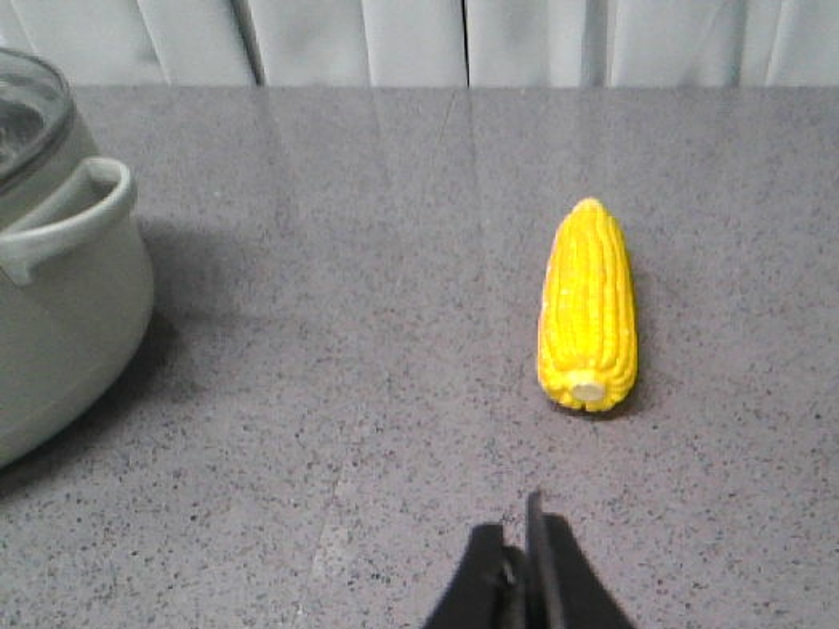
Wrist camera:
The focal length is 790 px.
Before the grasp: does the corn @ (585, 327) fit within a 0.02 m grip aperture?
nope
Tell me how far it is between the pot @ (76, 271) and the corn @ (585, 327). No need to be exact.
0.24 m
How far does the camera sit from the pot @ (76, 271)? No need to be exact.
0.37 m
